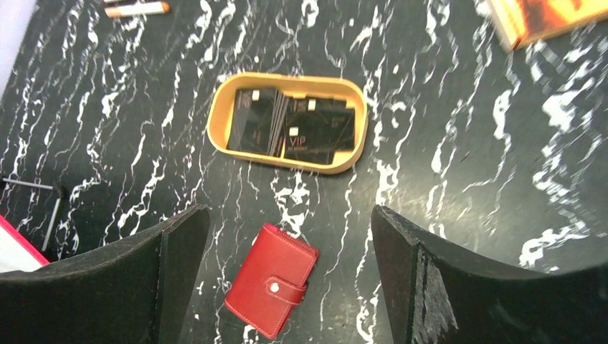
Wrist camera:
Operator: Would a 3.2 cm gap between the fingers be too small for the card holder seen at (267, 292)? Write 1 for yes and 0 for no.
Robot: 1
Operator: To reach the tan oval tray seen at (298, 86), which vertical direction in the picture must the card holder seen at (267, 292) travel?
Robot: up
